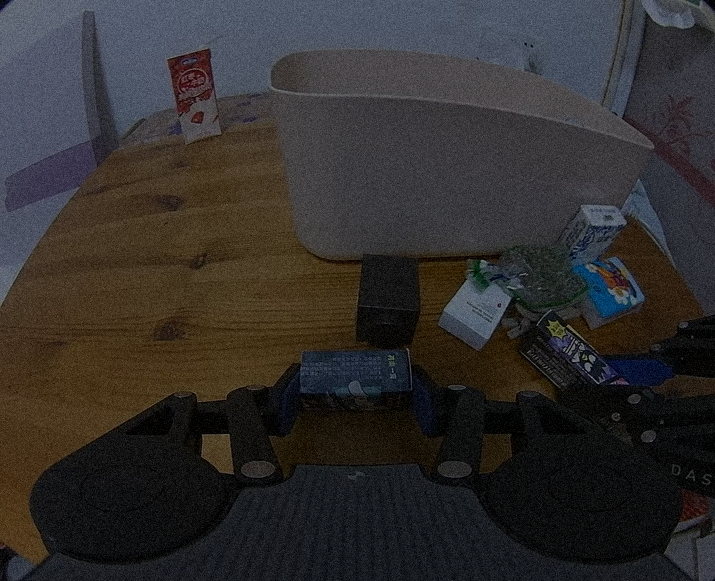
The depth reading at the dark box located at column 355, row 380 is 140 mm.
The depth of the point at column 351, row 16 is 467 mm.
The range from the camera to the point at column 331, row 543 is 42 mm.
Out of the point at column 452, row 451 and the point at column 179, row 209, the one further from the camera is the point at column 179, row 209.
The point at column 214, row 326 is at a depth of 195 mm.
